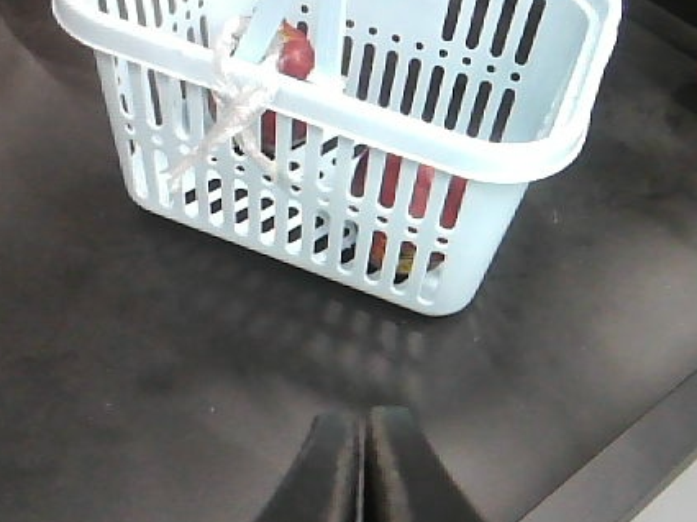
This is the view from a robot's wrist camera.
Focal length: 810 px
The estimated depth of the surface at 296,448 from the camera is 403 mm.
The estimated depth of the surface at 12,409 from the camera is 399 mm.
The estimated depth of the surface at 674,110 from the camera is 631 mm.
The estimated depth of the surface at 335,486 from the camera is 92 mm.
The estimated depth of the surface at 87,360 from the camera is 422 mm.
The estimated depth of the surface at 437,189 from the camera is 377 mm.
